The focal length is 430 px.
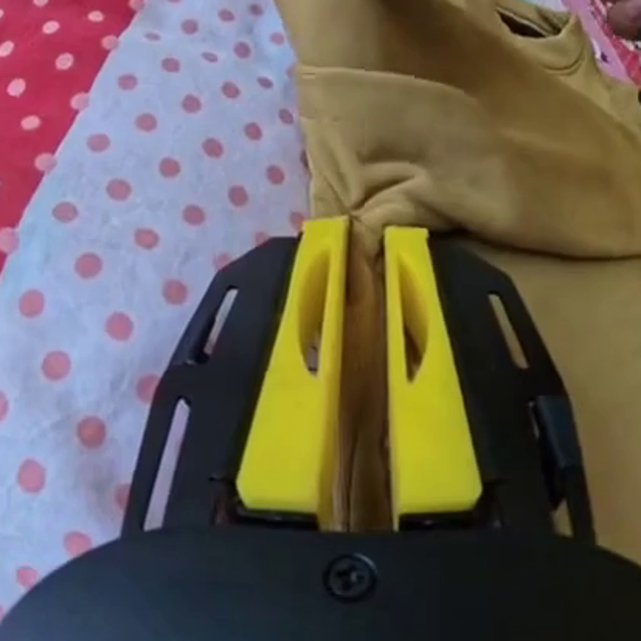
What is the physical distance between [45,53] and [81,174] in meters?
0.07

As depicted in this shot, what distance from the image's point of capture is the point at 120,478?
0.411ft

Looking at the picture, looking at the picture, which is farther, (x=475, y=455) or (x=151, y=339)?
(x=151, y=339)

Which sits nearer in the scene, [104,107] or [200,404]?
[200,404]

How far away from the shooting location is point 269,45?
19.3 centimetres

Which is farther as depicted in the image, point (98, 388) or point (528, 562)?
point (98, 388)

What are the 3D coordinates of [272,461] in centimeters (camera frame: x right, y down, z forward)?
(-0.8, 2.4, 7.3)

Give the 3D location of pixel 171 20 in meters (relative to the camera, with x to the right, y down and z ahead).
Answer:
(-0.077, -0.140, 0.172)

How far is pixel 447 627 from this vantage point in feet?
0.15

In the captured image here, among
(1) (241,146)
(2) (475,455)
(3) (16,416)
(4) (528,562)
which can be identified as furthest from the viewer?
(1) (241,146)

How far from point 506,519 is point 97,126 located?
0.584 feet

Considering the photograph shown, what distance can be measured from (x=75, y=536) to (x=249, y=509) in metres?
0.09

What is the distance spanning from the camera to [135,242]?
145 mm

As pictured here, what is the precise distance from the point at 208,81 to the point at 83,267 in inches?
3.95

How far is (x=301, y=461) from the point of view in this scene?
72 mm

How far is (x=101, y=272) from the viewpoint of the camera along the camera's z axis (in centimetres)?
13.7

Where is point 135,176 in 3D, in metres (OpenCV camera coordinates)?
(-0.070, -0.051, 0.150)

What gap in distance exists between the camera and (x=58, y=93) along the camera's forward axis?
0.14 m

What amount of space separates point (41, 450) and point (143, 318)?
0.05 metres

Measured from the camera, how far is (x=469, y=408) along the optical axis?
7.7 centimetres

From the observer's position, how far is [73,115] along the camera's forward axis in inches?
5.67

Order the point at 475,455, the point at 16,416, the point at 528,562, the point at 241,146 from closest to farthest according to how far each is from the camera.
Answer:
the point at 528,562 < the point at 475,455 < the point at 16,416 < the point at 241,146

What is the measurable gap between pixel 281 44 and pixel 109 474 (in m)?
0.21
